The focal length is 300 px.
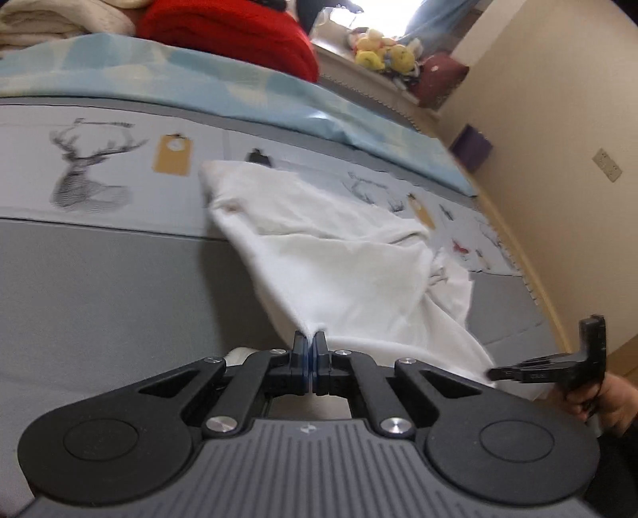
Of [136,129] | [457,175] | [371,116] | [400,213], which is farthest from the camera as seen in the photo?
[457,175]

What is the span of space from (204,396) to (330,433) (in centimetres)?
4.0

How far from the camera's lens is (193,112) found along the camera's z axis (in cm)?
55.6

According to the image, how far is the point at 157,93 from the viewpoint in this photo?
1.672ft

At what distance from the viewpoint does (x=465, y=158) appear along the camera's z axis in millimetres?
1434

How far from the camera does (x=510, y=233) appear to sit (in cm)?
101.7

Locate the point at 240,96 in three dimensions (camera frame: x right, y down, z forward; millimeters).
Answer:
(-177, -425, 636)

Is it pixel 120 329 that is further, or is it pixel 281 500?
pixel 120 329

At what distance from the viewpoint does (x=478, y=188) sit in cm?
117.7

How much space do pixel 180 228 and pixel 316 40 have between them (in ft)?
4.392

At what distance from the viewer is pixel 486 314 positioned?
0.609 meters

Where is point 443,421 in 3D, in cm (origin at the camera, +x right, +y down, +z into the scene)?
(3.1, 3.6, 5.8)

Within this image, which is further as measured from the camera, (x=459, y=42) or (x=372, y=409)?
(x=459, y=42)

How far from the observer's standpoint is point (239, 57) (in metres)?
0.663

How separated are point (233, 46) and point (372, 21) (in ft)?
5.578

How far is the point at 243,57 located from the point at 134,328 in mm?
769

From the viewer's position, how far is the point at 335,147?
0.752m

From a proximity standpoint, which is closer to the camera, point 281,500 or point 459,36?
point 281,500

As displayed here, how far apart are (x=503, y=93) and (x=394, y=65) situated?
0.699 meters

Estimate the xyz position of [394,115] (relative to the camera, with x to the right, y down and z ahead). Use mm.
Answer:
(438, -800, 1376)

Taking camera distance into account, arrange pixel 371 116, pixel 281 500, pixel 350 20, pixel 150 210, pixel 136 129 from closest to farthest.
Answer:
1. pixel 281 500
2. pixel 150 210
3. pixel 136 129
4. pixel 371 116
5. pixel 350 20

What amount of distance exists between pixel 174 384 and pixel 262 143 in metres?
0.604

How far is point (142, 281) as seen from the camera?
29.7 centimetres
